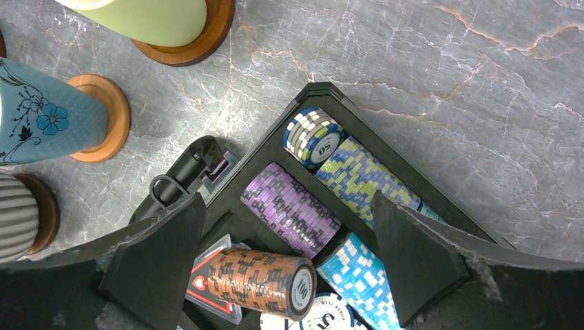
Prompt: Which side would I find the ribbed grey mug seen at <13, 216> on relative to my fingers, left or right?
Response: Left.

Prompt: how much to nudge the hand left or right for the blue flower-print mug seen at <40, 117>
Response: 18.2 centimeters left.

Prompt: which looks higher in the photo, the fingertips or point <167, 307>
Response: The fingertips.

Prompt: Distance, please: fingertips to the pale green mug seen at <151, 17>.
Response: About 16.4 centimeters.

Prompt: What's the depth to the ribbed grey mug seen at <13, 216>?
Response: About 27.7 centimeters.

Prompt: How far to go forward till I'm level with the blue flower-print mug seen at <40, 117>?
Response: About 8.3 centimeters.

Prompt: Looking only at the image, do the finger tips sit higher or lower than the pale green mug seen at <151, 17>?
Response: Lower.

